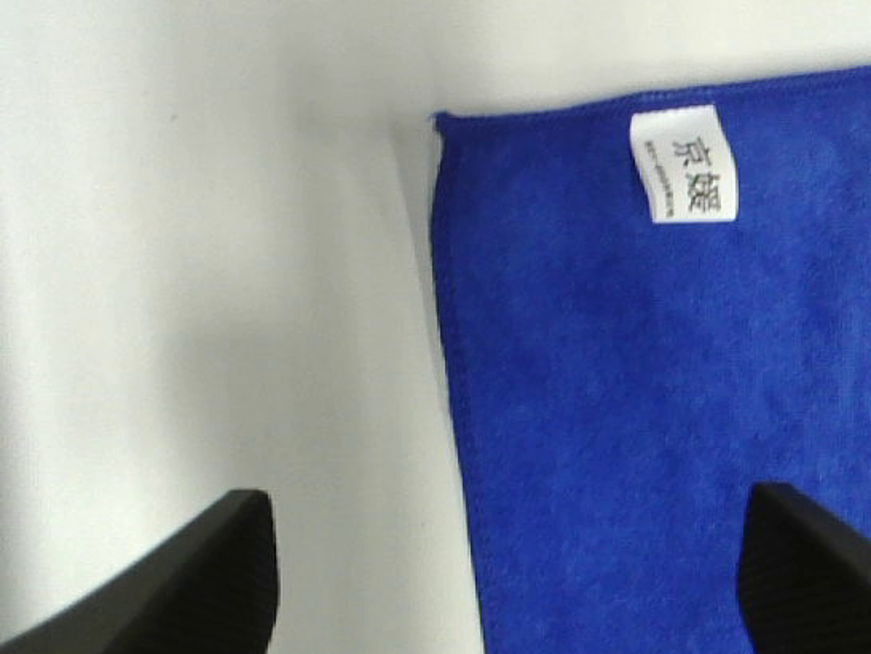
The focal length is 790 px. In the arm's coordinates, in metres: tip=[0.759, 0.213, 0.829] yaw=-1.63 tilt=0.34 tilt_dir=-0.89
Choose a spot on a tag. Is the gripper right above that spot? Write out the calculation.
Tag: pixel (683, 165)
Where the gripper would land: (407, 403)
Gap right in the image: about 0.072 m
Gap up in the image: about 0.066 m
Image right, in the arm's axes = (cos(yaw), sin(yaw)) = (cos(-1.63), sin(-1.63)) = (-0.059, -0.998)
Image up, in the arm's axes = (-sin(yaw), cos(yaw)) = (0.998, -0.059)
Move = gap right * image right + gap up * image up = 0.072 * (-0.059, -0.998) + 0.066 * (0.998, -0.059) = (0.062, -0.076) m
New position = tip + move = (0.759, 0.213) + (0.062, -0.076) = (0.821, 0.137) m
Length of the move = sqrt(0.062^2 + (-0.076)^2) = 0.098 m
Lined up (within 0.02 m)? 0.098 >= 0.02, so no
